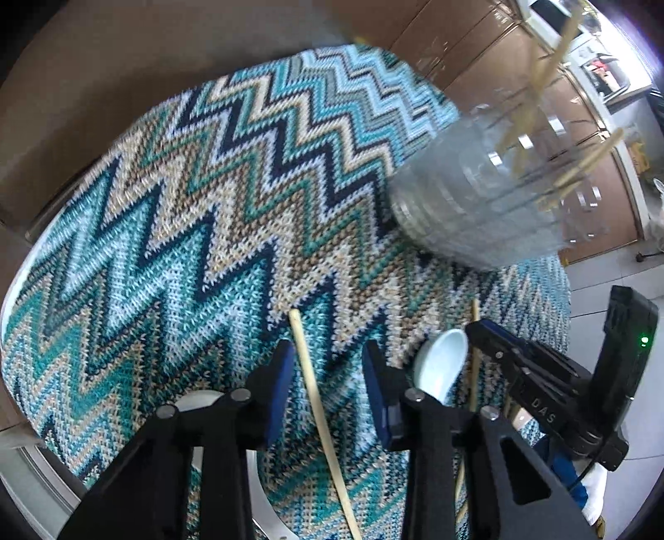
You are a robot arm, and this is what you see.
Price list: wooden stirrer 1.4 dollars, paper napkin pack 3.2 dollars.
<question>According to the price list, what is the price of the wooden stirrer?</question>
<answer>The wooden stirrer is priced at 1.4 dollars.</answer>
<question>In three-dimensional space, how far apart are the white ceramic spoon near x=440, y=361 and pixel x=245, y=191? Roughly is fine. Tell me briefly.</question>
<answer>Roughly 163 mm in a straight line.</answer>
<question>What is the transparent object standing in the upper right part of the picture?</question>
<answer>A clear container</answer>
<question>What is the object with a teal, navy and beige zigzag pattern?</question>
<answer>A knitted textile covering</answer>
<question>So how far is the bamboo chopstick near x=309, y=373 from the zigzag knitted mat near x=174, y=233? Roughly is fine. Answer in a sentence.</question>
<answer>My estimate is 108 mm.</answer>
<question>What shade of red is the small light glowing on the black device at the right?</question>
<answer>The small light on the device is green, not red.</answer>
